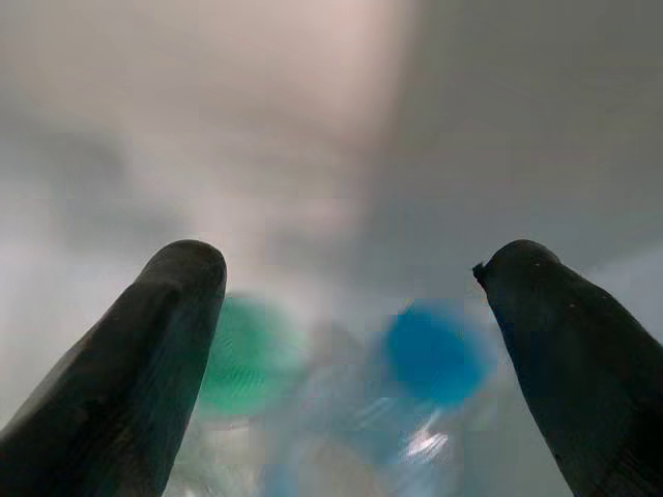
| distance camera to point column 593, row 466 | 2.6 in. |
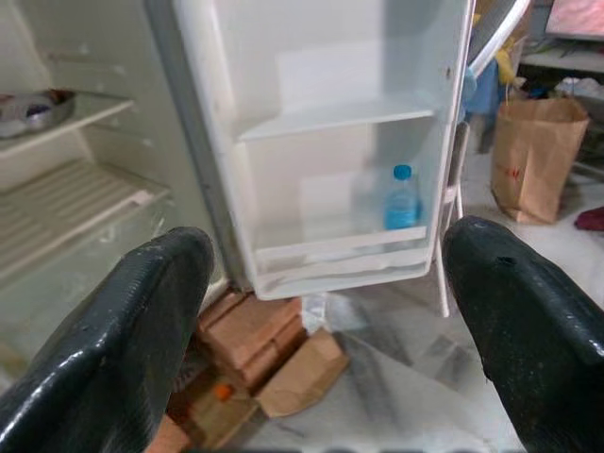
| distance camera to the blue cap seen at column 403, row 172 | 26.0 in. |
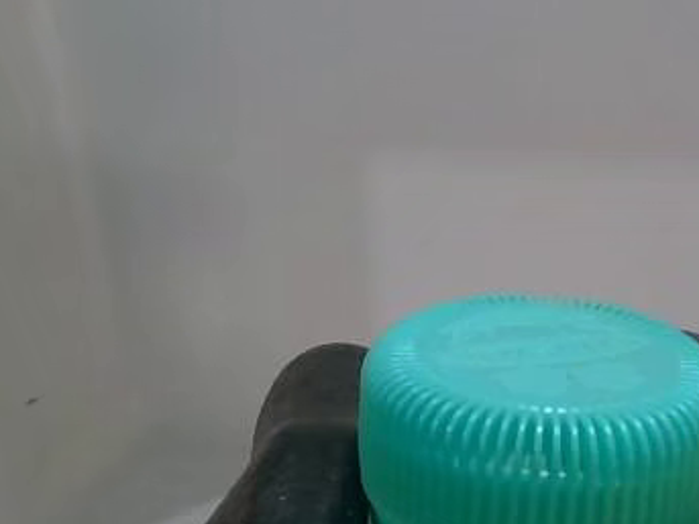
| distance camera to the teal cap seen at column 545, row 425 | 2.2 in. |
